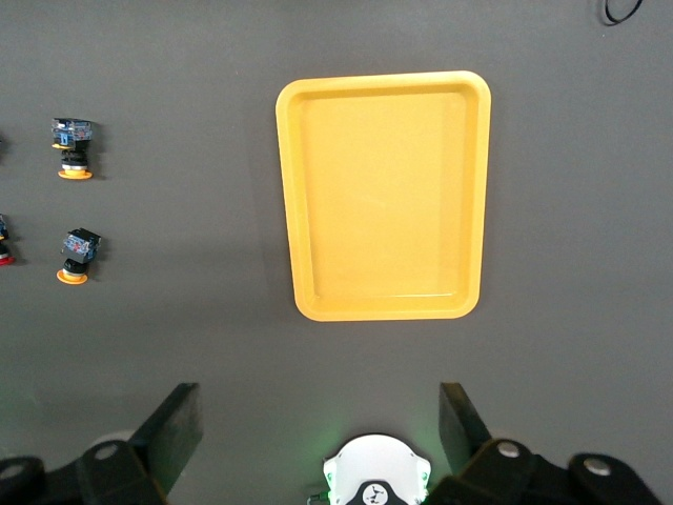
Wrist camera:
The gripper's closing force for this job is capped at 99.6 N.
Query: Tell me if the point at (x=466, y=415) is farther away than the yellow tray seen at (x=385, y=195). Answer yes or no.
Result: no
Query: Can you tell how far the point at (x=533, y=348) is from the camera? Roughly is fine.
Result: 25 inches
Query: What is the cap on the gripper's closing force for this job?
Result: The closing force is capped at 99.6 N.
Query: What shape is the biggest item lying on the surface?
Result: It is a rectangle with rounded corners.
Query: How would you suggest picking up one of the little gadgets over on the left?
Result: Grip it gently around its body and avoid squeezing any exposed electronics.
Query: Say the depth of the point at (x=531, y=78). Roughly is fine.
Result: 20 inches
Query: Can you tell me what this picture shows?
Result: It shows a grey surface seen from above with a yellow tray, a few small dark devices with coloured round ends on the left, and a white device with green lights between two dark gripper fingers at the bottom.
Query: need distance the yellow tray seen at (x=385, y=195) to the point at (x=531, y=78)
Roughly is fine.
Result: 9 inches
